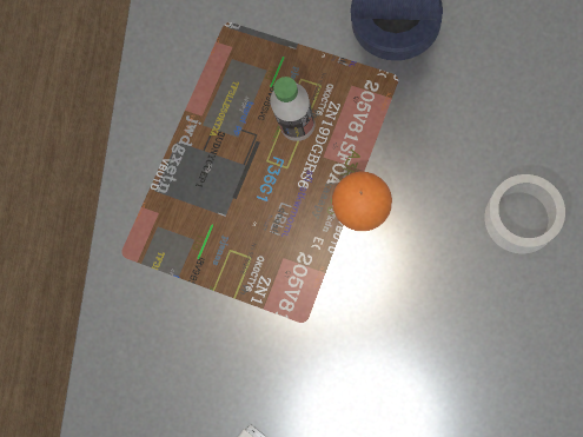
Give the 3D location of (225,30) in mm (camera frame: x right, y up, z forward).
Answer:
(-100, 287, 1068)

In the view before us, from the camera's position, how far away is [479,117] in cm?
98.4

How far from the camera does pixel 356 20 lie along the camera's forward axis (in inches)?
39.62

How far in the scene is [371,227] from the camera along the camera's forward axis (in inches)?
36.27

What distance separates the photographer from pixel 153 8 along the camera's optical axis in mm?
1093

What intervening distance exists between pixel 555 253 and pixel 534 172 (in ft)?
0.39

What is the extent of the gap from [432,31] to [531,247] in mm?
343

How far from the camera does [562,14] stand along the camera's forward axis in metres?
1.00

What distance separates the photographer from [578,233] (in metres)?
0.93

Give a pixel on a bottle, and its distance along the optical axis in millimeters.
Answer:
(292, 108), 913 millimeters

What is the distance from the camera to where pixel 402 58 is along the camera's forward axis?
1.01 m

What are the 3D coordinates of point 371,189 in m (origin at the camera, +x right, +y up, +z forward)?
(0.105, 0.038, 0.904)

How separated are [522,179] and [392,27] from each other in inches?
11.22

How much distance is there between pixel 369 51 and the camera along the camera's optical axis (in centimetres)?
102.1
